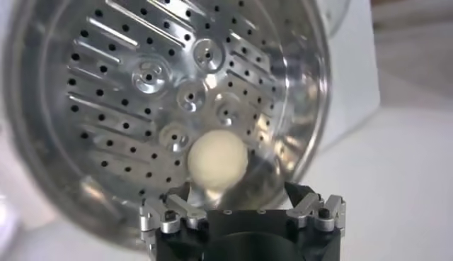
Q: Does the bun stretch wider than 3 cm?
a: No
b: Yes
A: b
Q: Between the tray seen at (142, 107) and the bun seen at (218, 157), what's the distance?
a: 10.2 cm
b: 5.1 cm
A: a
